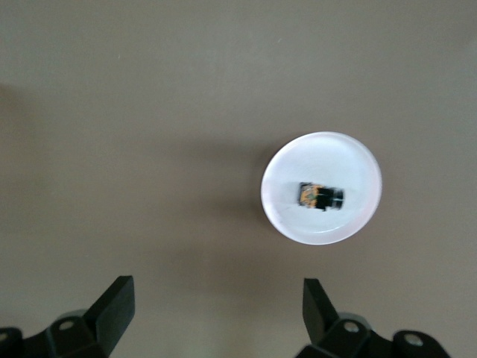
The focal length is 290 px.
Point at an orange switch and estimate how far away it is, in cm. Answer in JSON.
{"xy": [322, 197], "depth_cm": 44.1}
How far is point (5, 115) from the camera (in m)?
0.46
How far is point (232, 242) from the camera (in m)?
0.50
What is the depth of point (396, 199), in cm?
47.1
